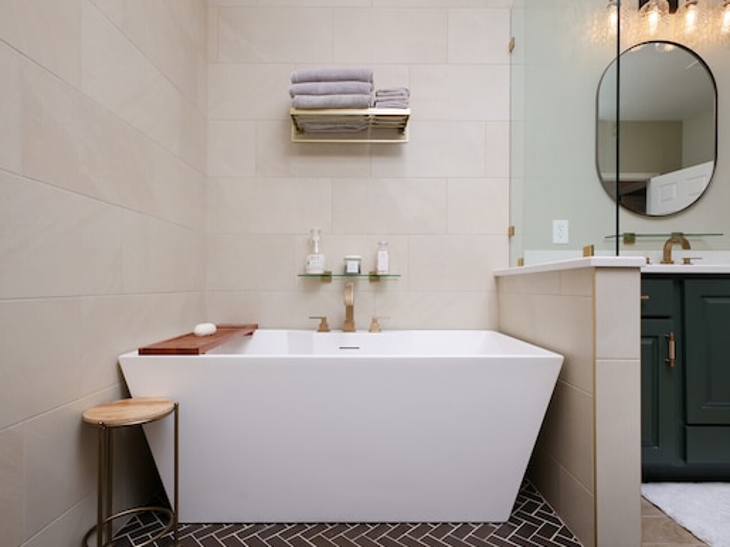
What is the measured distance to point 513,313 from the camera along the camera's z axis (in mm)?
2118

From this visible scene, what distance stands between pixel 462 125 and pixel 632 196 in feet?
3.37

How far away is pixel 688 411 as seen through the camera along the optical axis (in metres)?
1.83

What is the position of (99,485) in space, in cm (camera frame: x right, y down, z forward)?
(-68, 54, 106)

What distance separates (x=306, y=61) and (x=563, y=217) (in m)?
1.62

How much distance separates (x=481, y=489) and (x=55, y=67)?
75.0 inches

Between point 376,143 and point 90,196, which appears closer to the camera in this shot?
point 90,196

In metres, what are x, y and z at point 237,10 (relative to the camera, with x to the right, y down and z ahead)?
(-0.72, -1.48, 2.33)

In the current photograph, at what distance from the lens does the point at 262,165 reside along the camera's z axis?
2356 mm

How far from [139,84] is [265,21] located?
1.05m

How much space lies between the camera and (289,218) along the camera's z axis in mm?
2359

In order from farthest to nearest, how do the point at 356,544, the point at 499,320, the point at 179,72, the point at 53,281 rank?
the point at 499,320 → the point at 179,72 → the point at 356,544 → the point at 53,281

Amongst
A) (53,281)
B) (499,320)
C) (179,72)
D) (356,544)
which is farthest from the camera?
(499,320)

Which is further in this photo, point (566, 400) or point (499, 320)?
point (499, 320)

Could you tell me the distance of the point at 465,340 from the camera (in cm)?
222

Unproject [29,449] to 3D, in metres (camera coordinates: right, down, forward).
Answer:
(-0.85, 0.45, 1.05)

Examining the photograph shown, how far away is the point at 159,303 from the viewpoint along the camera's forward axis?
1.77 metres

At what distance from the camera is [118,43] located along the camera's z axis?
57.5 inches

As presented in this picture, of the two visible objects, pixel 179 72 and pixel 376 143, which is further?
pixel 376 143

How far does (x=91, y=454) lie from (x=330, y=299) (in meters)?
1.33

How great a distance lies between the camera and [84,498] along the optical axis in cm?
128

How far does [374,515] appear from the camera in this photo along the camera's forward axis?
59.8 inches

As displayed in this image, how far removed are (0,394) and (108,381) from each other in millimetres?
427
